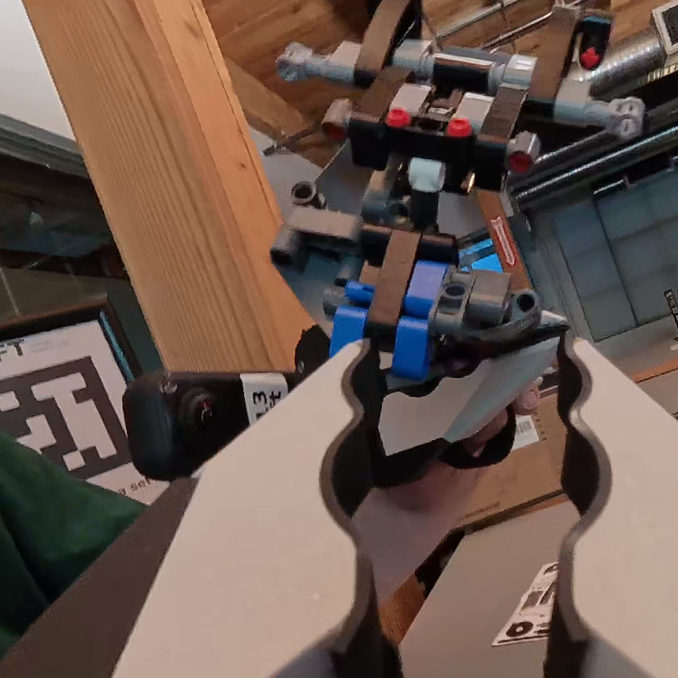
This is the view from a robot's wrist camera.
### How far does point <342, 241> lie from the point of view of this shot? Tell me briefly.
Relative to the camera, point <342, 241> sits at a depth of 162 millimeters.

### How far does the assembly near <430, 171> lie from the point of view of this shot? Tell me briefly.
Relative to the camera, the assembly near <430, 171> sits at a depth of 163 millimeters.

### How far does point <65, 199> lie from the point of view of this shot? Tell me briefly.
Relative to the camera, point <65, 199> sits at a depth of 2928 millimeters.

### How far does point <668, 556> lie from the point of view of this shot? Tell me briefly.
Relative to the camera, point <668, 556> sits at a depth of 70 millimeters.

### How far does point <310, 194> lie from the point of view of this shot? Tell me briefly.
Relative to the camera, point <310, 194> sits at a depth of 171 millimeters.

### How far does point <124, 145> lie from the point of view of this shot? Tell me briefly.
Relative to the camera, point <124, 145> sits at a depth of 952 millimeters.

